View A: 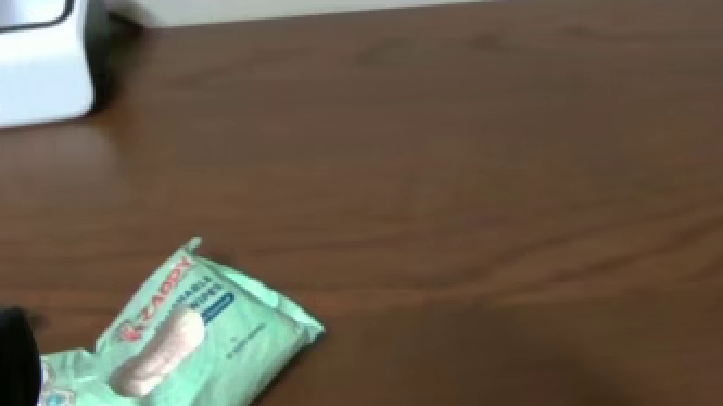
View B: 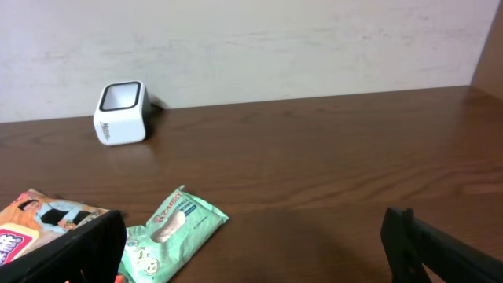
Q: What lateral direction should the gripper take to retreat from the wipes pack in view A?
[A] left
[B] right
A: B
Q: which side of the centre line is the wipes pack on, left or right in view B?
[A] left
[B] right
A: A
